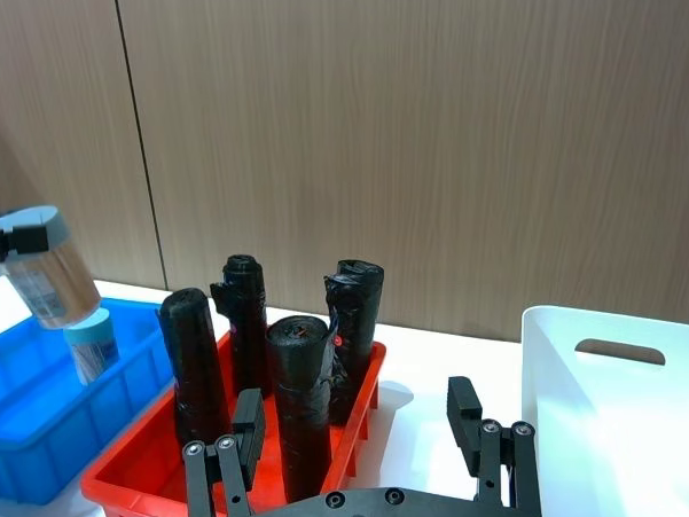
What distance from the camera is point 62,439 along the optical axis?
1.263 ft

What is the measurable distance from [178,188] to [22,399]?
0.34 meters

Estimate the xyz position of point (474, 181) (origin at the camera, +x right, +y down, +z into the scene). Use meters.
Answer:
(0.158, -0.094, 0.551)

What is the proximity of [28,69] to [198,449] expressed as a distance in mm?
800

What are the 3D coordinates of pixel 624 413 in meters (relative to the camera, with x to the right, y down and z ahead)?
(0.284, 0.157, 0.455)

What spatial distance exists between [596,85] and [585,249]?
18.6cm

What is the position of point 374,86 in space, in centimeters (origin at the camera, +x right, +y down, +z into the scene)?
(3.6, -21.0, 54.7)

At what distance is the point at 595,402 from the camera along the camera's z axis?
0.47 metres

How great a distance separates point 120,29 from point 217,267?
36.7 centimetres

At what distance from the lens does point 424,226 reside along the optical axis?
1.942ft

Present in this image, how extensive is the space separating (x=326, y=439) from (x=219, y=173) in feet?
1.45

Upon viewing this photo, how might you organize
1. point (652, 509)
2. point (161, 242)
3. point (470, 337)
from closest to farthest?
point (652, 509) < point (470, 337) < point (161, 242)

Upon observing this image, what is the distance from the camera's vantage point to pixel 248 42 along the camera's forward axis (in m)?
0.58

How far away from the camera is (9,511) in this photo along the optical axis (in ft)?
1.24

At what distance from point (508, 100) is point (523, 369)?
0.31m

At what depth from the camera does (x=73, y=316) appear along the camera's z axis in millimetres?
344

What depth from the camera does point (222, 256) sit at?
0.71 m

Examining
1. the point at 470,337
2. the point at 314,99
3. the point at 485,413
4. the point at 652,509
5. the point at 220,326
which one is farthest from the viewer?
the point at 220,326

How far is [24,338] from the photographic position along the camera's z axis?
526 millimetres

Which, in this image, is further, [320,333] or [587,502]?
[587,502]

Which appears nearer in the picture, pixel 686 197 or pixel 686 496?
pixel 686 496

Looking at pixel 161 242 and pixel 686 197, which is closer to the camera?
pixel 686 197

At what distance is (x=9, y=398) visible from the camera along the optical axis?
50.4 cm
